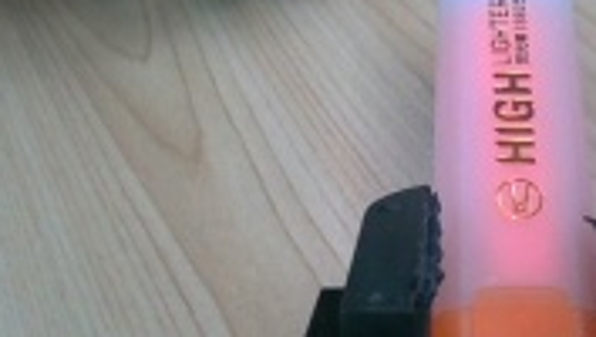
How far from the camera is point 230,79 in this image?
189mm

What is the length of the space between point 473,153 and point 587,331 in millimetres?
33

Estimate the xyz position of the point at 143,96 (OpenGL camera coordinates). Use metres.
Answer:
(-0.037, 0.017, -0.192)

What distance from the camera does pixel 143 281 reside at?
15.6 centimetres

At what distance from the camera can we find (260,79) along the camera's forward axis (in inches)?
7.35

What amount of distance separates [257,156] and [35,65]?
73 mm

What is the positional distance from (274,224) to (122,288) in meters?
0.032

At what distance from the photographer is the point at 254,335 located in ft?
0.466

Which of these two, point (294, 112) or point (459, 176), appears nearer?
point (459, 176)

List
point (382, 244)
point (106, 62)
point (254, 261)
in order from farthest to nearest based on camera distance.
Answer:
point (106, 62), point (254, 261), point (382, 244)

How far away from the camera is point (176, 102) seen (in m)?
0.188

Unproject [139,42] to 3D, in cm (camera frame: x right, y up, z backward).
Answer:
(-4.0, 3.3, -20.6)

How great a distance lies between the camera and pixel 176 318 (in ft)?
0.487

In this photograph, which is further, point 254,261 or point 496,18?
point 254,261

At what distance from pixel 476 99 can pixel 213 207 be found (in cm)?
7.0

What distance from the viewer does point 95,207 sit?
6.78 inches

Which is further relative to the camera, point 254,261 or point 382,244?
point 254,261

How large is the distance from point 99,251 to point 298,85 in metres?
0.059

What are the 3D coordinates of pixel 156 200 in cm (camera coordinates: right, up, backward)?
(-3.0, -0.7, -16.9)

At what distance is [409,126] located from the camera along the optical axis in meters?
0.166

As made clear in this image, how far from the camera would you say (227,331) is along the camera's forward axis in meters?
0.144

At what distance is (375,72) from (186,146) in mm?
48

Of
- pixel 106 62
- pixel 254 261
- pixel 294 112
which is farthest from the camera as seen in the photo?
pixel 106 62
